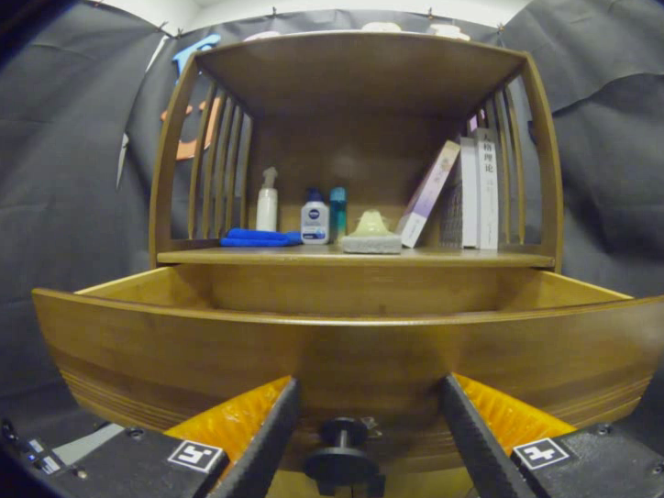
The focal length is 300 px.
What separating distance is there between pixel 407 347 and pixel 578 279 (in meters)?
0.952

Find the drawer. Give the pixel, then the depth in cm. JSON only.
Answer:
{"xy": [356, 343], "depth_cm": 13.8}

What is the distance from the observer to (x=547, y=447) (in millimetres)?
50

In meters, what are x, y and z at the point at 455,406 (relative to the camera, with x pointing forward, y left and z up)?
(0.108, -0.054, -0.083)

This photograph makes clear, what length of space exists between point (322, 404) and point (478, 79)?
610mm

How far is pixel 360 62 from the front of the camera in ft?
1.371

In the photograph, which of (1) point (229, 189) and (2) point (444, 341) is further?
(1) point (229, 189)

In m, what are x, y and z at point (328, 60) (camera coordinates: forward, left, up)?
(0.412, 0.021, 0.379)

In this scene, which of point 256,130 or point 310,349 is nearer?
point 310,349

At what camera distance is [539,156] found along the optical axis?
324 millimetres

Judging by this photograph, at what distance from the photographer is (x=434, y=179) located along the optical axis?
1.617 ft

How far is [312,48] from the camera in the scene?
372 mm

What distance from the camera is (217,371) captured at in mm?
146

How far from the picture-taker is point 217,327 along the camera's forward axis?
14.4 cm

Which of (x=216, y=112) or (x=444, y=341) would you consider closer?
(x=444, y=341)

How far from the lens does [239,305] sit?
1.403ft

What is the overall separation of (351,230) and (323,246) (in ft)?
0.461

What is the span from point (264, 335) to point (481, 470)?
0.121m

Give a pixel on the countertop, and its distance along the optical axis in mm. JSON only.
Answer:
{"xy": [356, 257], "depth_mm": 325}
